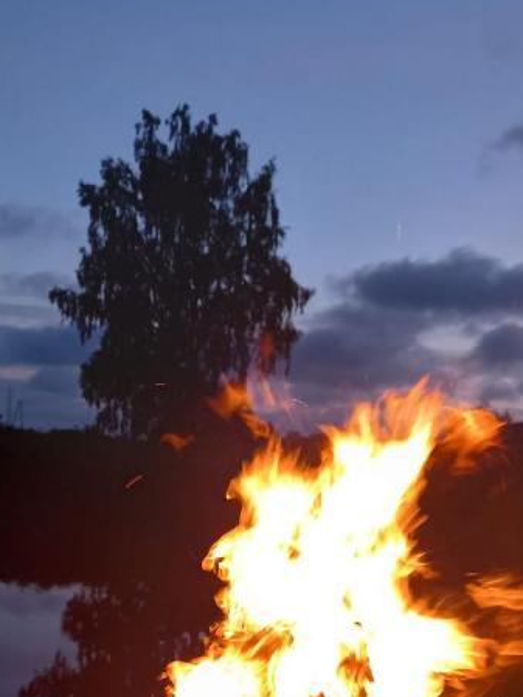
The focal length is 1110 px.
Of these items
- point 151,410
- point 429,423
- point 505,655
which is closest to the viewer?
point 429,423

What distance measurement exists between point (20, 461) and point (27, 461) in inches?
8.5

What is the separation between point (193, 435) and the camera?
32.2m

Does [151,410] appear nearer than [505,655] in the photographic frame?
No

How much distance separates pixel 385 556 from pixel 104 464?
89.7 feet

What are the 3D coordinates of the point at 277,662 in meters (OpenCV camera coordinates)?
(0.08, 1.63, 5.66)

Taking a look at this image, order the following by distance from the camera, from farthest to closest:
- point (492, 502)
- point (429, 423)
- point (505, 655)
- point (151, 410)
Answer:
point (151, 410), point (492, 502), point (505, 655), point (429, 423)

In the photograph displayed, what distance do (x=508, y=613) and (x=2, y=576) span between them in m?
9.94

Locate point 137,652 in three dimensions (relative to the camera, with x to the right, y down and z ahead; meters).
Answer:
(-1.54, 3.75, 13.45)

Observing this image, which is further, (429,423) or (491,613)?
(491,613)

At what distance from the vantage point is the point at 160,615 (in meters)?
16.7

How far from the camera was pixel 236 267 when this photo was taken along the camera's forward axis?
34.3 metres

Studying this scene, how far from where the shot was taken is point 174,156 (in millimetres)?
34304

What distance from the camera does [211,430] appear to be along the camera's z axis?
32.5 meters

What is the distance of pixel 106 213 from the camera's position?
3352 cm

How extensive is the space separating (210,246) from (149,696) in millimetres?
24148

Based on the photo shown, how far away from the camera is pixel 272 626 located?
5.88 meters

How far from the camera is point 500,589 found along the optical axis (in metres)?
15.7

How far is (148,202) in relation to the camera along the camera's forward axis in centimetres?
3400

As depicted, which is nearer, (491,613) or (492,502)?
(491,613)

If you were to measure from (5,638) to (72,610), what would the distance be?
9.74 feet

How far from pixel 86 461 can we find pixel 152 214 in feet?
25.1

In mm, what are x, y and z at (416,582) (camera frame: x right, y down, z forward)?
(2441, 3671, 17210)
